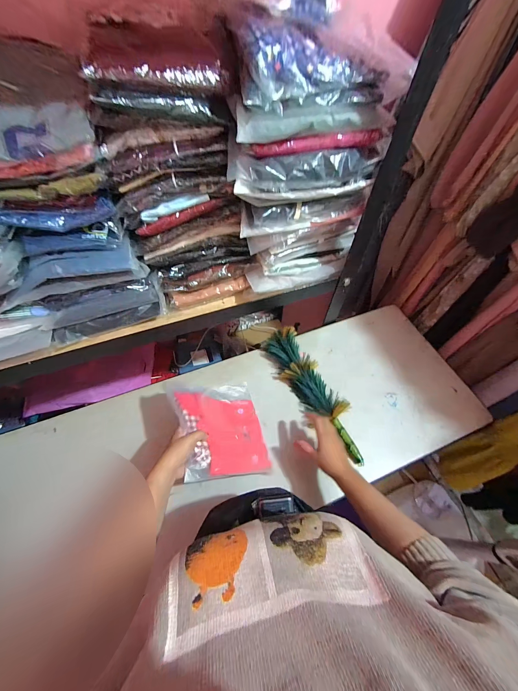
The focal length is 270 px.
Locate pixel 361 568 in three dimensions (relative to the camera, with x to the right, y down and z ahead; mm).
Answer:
(97, 211, 256)

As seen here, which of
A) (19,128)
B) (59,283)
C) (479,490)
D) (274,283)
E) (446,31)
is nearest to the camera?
(446,31)

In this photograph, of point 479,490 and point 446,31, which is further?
point 479,490

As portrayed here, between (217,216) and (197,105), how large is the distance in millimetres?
189

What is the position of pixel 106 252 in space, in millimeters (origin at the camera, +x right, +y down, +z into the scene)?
(-319, -194, 565)

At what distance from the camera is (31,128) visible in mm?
416

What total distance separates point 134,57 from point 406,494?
160.1 centimetres

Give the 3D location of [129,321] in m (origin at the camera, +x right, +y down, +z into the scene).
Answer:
(-0.318, -0.058, 0.664)

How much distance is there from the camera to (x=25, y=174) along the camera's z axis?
457mm

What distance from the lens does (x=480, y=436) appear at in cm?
94.3

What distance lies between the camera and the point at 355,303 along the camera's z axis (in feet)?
4.34

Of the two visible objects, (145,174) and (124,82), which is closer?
(124,82)

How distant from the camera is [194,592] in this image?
0.828 feet

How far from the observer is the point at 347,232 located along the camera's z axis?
2.301ft

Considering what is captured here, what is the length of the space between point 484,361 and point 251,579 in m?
0.90

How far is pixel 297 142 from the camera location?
47.2cm

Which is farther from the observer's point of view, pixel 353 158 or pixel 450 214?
pixel 450 214

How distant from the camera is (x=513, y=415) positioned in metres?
0.81

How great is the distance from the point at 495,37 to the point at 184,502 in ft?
3.86

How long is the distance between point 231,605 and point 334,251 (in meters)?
0.74

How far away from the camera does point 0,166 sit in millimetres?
436

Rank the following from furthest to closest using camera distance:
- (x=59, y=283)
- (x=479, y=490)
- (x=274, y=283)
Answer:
(x=479, y=490) > (x=274, y=283) > (x=59, y=283)

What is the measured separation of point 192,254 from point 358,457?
63.2 centimetres
